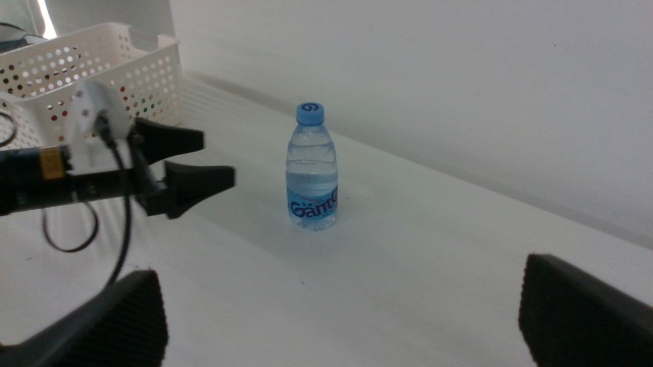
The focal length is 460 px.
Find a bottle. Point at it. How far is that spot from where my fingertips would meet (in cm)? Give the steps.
Where the fingertips would meet: pixel (348, 310), depth ~ 11.9 cm
Bottle: pixel (311, 166), depth ~ 54.7 cm
Ahead = object depth - fingertip depth = 54.7 - 11.9 = 42.8 cm
Right of the fingertips ~ -1.7 cm
Down from the fingertips ~ -5.5 cm
Total distance = sqrt(ahead**2 + right**2 + down**2) = sqrt(42.8**2 + (-1.7)**2 + (-5.5)**2) = 43.2 cm
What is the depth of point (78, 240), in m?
0.578
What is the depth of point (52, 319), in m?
0.482
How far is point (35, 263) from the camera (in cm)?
54.4
